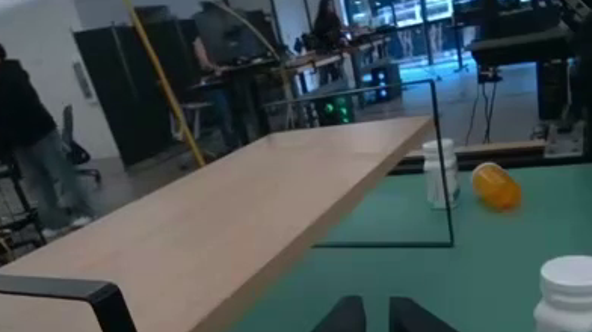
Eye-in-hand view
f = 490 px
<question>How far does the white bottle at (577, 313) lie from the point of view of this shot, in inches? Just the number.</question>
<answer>11.0</answer>
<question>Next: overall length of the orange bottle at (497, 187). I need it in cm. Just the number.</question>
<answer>7.1</answer>
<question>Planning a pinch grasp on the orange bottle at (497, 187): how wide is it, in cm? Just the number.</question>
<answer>4.6</answer>
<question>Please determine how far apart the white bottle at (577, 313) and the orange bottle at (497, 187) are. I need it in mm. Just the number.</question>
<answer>337</answer>
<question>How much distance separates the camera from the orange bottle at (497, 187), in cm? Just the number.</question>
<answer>59.3</answer>
